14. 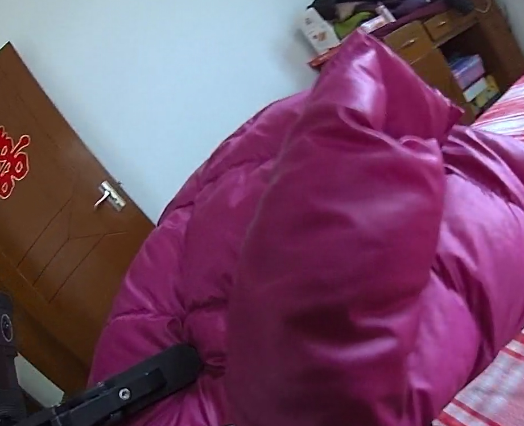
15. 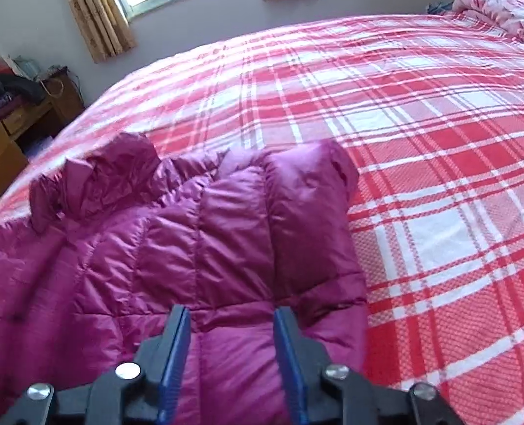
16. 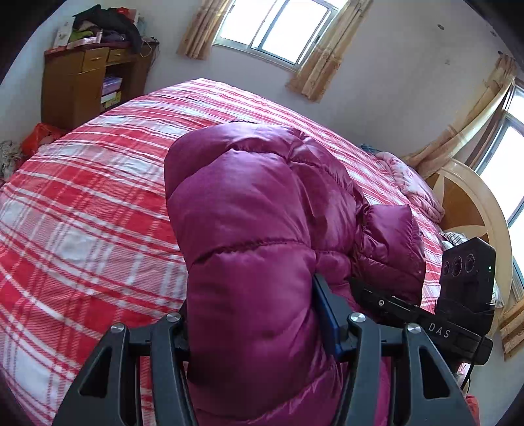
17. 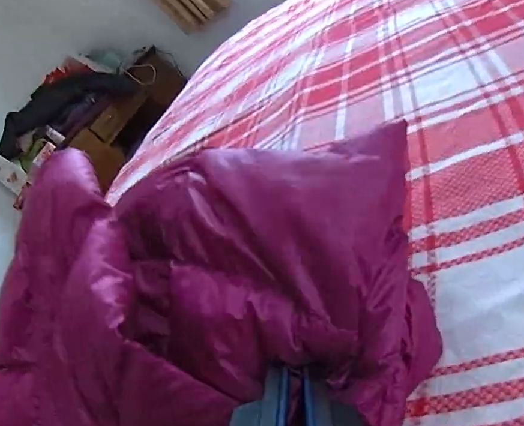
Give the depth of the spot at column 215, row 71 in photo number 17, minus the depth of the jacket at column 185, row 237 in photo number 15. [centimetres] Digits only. 51.8
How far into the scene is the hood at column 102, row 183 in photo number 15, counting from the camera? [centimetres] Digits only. 27.3
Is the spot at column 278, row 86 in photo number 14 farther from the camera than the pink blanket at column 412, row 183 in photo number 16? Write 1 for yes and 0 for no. 1
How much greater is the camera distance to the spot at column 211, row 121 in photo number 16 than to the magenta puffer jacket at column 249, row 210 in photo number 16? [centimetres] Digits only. 40.9
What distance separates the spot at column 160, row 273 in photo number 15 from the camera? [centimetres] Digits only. 17.4
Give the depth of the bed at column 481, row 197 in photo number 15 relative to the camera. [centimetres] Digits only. 17.8
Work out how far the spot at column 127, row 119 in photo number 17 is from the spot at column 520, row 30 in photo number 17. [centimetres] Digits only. 220.0
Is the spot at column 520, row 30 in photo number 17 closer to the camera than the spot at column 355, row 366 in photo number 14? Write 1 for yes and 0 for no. 0
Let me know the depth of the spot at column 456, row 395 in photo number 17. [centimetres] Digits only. 9.8
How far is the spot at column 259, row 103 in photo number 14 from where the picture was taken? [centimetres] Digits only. 189.0
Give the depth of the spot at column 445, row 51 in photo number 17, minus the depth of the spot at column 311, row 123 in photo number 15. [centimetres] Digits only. -7.8
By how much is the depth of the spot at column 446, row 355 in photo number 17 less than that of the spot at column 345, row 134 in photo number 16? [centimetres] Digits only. 189.4
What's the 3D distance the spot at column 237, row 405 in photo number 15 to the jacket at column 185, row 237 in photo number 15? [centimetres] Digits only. 10.9
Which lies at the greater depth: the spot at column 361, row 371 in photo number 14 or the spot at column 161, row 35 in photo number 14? spot at column 161, row 35 in photo number 14
